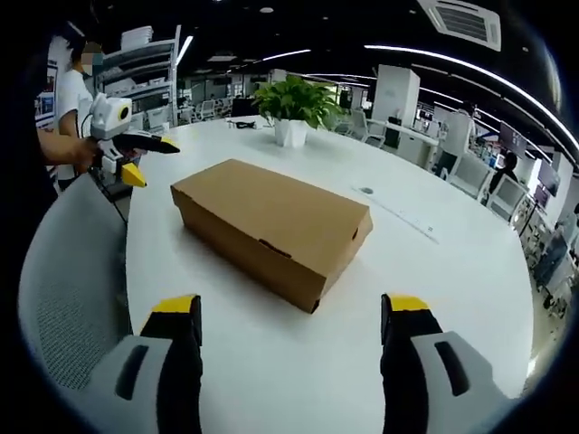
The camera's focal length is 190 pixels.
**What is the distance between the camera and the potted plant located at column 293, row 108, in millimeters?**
Approximately 683 mm.

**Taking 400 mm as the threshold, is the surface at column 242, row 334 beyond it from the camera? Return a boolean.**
False

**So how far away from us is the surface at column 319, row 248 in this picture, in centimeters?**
Roughly 19.3 cm.

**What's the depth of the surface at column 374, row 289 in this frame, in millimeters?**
About 254 mm.

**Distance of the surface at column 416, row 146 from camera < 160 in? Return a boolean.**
True

